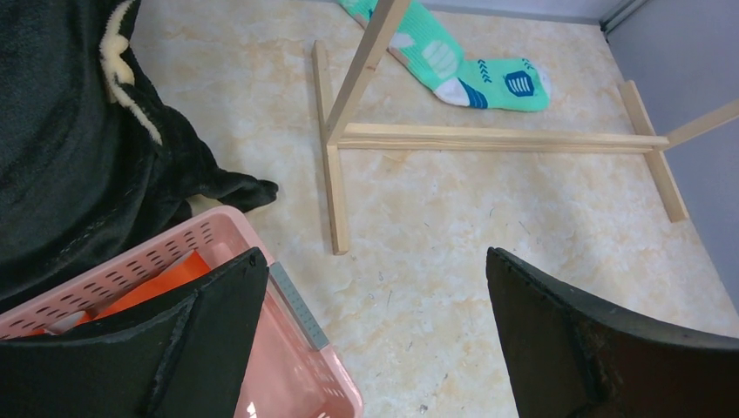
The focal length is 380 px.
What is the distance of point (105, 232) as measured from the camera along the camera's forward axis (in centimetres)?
25.4

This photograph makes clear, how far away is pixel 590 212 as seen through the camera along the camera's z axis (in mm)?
575

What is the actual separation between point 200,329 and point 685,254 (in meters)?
0.770

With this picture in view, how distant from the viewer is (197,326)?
0.092 m

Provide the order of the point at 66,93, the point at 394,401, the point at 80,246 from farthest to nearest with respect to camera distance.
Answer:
the point at 394,401 > the point at 80,246 > the point at 66,93

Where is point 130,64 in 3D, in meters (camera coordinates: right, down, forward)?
(-0.174, -0.102, 0.264)

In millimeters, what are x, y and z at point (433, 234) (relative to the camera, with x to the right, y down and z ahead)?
(72, 32, 468)

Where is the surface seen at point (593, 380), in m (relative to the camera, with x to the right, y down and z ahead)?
(0.044, 0.035, 0.076)

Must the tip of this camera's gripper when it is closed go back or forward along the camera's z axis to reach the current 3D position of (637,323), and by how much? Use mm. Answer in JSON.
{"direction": "back", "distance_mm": 73}

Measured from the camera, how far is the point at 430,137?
46.3 centimetres

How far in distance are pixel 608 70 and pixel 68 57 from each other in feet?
2.697

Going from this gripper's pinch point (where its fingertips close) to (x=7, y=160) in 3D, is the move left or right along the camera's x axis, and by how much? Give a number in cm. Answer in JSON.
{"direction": "left", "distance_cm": 19.1}

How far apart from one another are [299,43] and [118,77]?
0.293 m

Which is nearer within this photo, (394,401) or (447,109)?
(394,401)

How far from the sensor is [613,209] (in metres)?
0.594

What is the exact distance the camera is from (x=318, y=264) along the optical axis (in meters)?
0.407

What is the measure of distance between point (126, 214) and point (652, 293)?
26.74 inches

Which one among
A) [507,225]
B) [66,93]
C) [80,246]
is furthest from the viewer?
[507,225]

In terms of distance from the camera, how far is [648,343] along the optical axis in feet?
0.198

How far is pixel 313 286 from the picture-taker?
0.398m

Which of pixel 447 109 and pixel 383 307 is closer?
pixel 383 307

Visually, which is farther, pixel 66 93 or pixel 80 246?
pixel 80 246

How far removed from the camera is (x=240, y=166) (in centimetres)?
41.2

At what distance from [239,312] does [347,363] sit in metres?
0.295

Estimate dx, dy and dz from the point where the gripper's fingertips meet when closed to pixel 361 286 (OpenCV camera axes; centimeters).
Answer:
(-1.6, 6.6, 26.7)

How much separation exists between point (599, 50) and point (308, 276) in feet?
2.347

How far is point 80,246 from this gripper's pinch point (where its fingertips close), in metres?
0.217
